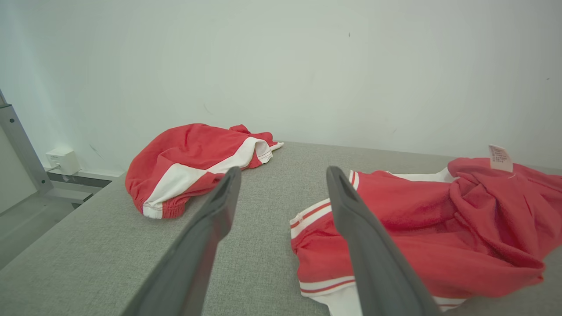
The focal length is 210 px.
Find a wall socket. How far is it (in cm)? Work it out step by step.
Pixel: (63, 160)
Opposite edges: (57, 147), (69, 175)
Size in pixels = sqrt((69 - 57)^2 + (175 - 147)^2) = 30 px
Real size ≈ 10.9 cm
Depth = focal length * real size / size in pixels = 210 * 10.9 / 30 = 76.3 cm
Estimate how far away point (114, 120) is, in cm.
71.0
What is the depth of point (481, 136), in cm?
62.0
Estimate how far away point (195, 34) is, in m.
0.578
